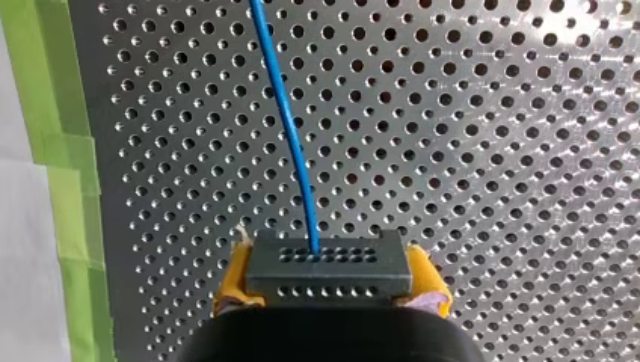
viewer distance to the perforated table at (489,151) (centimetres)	32
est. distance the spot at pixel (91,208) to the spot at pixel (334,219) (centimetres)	19
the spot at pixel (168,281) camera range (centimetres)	38
